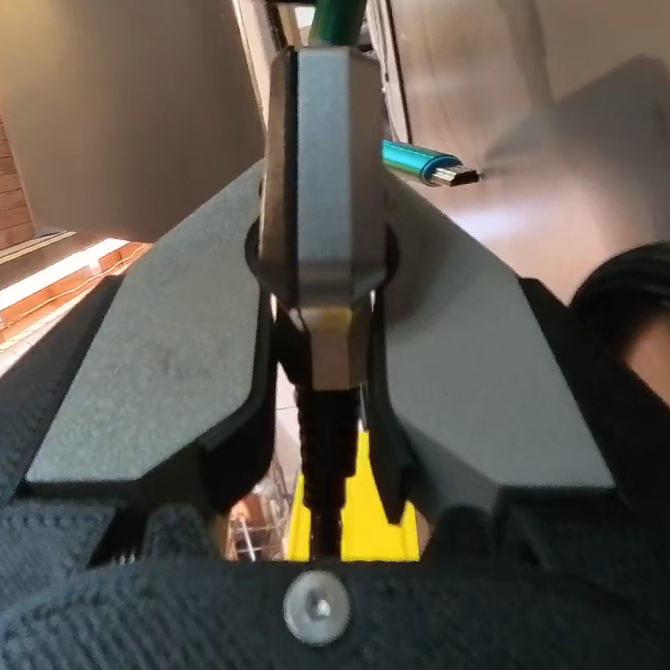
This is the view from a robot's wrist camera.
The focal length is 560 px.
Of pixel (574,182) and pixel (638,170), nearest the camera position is pixel (638,170).
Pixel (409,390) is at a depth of 7.8 cm.
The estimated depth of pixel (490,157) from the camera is 15.7 cm.
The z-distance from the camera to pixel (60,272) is 321.8 cm.
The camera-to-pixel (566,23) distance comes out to 8.1 cm.
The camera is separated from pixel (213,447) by 7.2 cm.
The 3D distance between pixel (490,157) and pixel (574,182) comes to 6.7 cm.
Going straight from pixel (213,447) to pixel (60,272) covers 354.7 cm.
